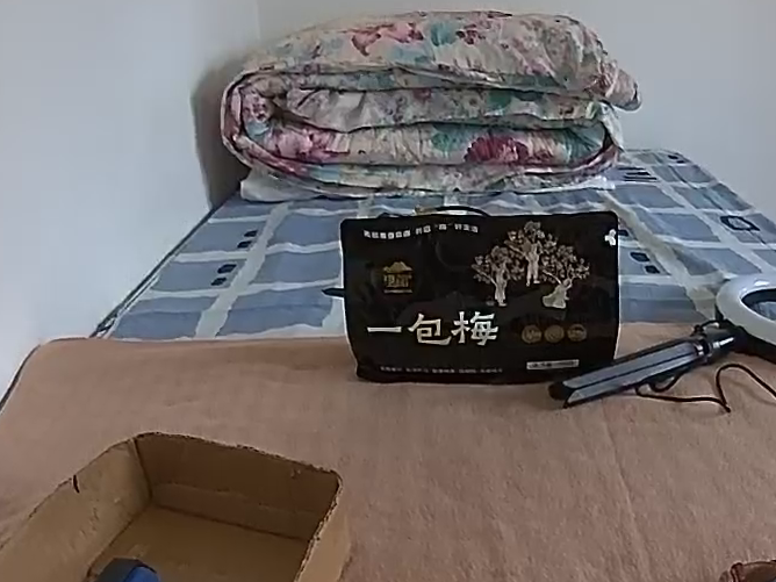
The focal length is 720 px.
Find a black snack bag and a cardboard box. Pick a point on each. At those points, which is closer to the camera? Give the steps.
Black snack bag: at (446, 296), depth ≈ 61.4 cm
Cardboard box: at (239, 532), depth ≈ 45.7 cm
Depths: 45.7 < 61.4
Closer: cardboard box
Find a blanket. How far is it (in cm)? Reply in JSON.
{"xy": [426, 101], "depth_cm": 121.0}
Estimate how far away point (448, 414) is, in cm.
60.4
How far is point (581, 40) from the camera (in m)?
1.154
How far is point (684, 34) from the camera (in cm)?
158.7
